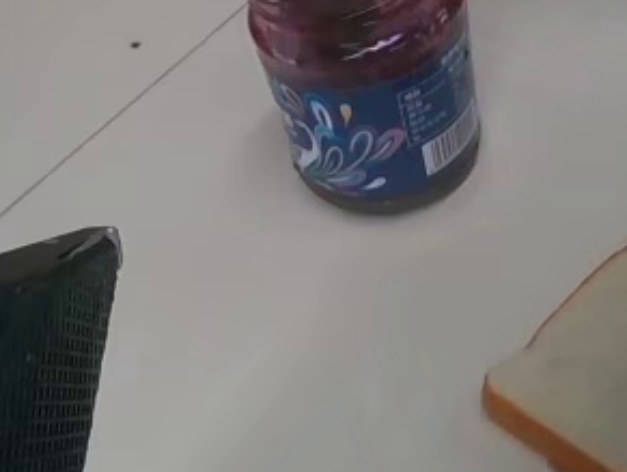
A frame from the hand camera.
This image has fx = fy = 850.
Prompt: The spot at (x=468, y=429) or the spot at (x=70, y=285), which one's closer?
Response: the spot at (x=70, y=285)

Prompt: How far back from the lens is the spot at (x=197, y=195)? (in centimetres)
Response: 28.1 centimetres

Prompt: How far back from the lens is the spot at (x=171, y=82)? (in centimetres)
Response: 32.3 centimetres

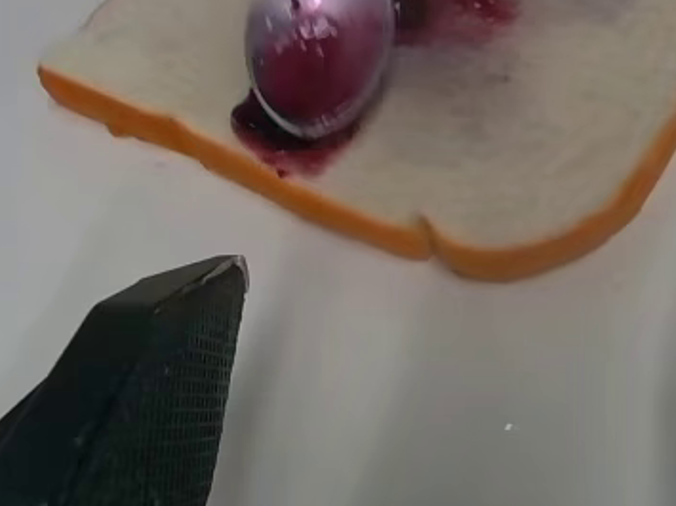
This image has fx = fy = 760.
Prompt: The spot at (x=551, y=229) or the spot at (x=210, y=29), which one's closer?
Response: the spot at (x=551, y=229)

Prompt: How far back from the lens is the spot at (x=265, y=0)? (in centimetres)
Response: 15.4 centimetres

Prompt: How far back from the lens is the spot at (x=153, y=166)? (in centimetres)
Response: 17.9 centimetres

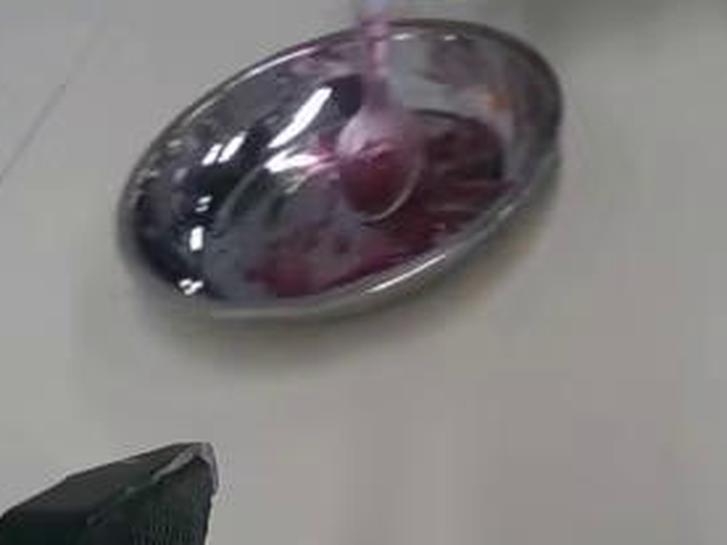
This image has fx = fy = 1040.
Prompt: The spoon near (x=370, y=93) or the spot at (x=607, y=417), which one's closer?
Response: the spot at (x=607, y=417)

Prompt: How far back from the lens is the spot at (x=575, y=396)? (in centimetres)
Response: 26.1 centimetres

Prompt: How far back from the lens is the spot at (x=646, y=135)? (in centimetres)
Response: 32.9 centimetres

